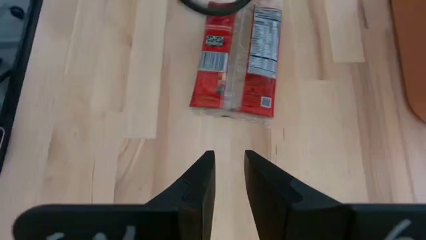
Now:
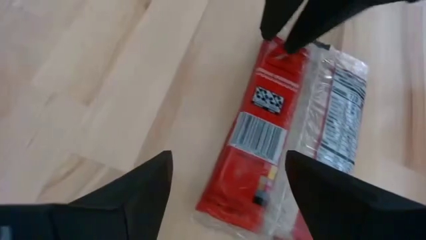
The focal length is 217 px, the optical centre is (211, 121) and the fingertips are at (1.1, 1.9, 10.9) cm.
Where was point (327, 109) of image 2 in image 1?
[252, 37]
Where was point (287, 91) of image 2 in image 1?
[224, 32]
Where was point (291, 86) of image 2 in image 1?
[226, 28]
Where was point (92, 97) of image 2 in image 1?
[122, 106]
